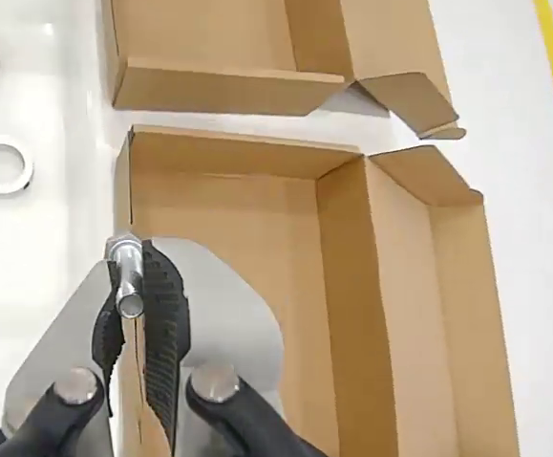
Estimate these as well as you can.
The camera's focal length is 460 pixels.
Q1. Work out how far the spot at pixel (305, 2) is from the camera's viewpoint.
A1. 51 centimetres

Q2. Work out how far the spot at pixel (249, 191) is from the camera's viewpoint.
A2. 45 centimetres

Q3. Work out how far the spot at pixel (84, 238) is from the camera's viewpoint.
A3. 37 centimetres

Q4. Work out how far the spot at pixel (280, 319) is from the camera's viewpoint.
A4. 44 centimetres

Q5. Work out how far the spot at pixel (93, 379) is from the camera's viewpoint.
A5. 8 centimetres

